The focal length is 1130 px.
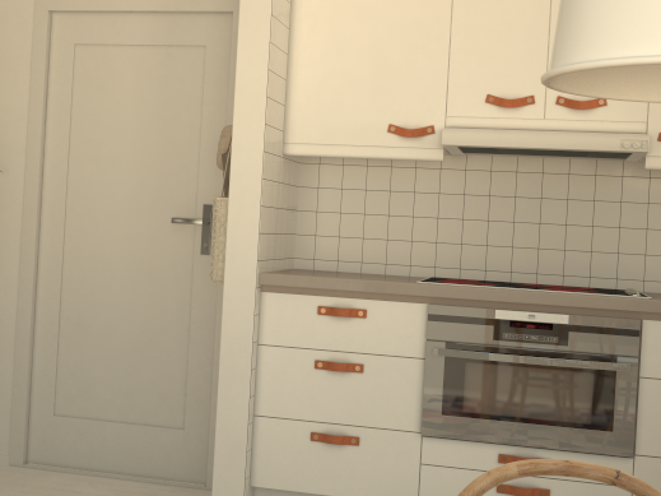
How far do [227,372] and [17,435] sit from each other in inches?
51.6

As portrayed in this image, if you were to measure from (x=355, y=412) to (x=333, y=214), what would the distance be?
0.91 m

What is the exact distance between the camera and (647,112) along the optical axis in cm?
401

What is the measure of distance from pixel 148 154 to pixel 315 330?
4.03 ft

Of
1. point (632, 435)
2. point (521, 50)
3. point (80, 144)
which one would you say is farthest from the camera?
point (80, 144)

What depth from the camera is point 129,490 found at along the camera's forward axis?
4536mm

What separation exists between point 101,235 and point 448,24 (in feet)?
5.63

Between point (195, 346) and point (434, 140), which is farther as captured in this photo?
point (195, 346)

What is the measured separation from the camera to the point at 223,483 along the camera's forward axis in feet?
13.1

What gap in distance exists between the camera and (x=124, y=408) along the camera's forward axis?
15.6 ft

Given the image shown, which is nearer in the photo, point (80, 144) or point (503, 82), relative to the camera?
point (503, 82)

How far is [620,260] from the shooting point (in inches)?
171

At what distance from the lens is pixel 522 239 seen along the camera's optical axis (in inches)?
174

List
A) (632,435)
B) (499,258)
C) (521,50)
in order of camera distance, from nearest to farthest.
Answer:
(632,435) < (521,50) < (499,258)

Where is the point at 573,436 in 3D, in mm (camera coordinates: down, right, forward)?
(619, 795, 3820)

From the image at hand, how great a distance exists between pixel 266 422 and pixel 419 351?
60 cm

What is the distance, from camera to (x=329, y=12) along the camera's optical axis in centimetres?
420

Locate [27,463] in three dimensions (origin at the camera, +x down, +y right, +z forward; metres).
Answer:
(0.93, -1.31, 4.81)

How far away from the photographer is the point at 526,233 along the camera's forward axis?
14.5 ft

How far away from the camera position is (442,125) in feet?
13.5

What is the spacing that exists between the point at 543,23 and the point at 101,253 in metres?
2.03

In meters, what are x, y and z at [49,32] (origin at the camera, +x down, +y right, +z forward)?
(-0.93, -1.21, 4.77)

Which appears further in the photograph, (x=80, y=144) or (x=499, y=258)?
(x=80, y=144)
